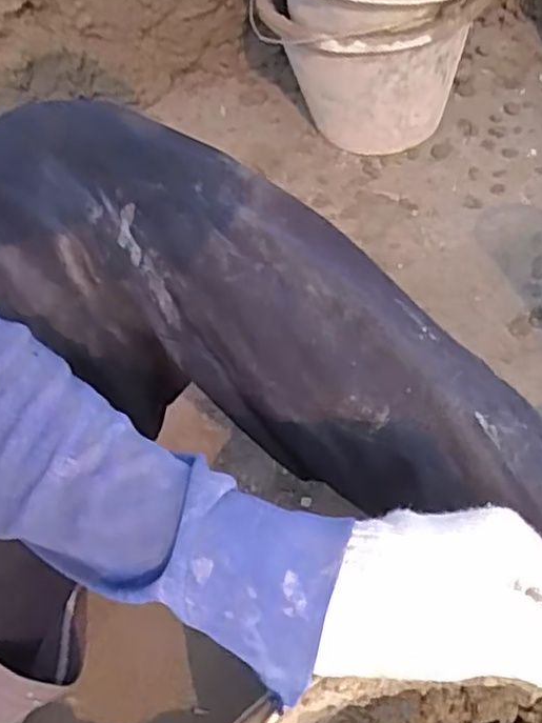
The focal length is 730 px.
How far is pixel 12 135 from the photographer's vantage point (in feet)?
1.304

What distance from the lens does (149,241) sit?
0.418 metres

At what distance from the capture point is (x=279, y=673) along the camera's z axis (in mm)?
302

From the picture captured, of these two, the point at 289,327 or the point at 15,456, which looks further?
the point at 289,327

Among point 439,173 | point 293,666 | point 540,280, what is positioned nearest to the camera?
point 293,666

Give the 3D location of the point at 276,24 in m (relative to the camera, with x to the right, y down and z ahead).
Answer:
(0.009, -0.333, 0.763)

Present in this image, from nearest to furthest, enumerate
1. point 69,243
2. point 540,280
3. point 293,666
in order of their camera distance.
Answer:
point 293,666, point 69,243, point 540,280

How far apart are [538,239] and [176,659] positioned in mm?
553

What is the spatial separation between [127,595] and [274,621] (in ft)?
0.239

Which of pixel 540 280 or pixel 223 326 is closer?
pixel 223 326

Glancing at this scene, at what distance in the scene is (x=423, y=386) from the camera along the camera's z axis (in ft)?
1.466

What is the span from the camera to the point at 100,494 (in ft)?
1.028

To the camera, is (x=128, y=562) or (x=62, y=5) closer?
(x=128, y=562)

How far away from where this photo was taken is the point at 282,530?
29.2 cm

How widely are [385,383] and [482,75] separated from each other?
0.654 metres

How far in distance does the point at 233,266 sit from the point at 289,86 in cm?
61.1

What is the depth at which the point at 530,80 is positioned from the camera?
929 millimetres

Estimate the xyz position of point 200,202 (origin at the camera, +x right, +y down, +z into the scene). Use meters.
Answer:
(-0.038, -0.089, 0.429)

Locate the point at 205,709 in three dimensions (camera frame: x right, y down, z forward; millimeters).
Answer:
(-48, 260, 535)

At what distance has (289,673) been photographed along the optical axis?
29.7cm

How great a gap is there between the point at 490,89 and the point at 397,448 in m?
0.646

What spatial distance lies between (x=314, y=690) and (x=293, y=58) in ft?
2.174

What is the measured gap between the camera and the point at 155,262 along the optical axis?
421 millimetres
